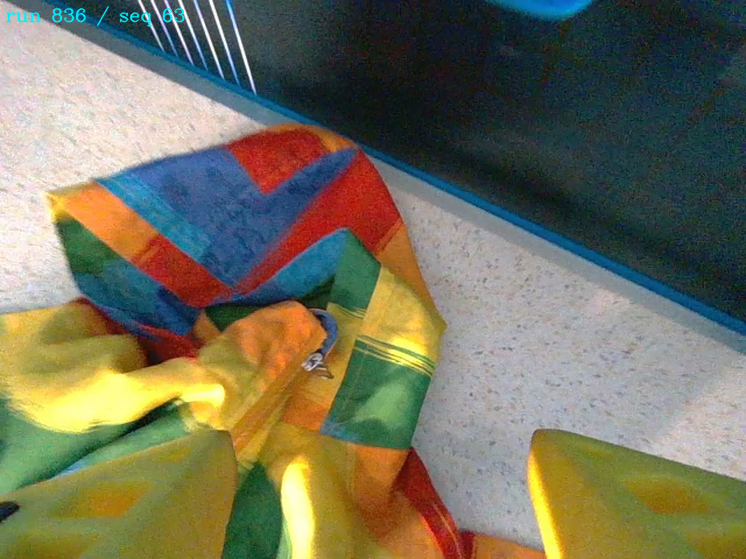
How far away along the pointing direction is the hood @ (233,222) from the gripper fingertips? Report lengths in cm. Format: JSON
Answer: {"answer_cm": 22.0}
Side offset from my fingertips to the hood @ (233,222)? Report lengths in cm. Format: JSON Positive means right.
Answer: {"right_cm": -9.6}
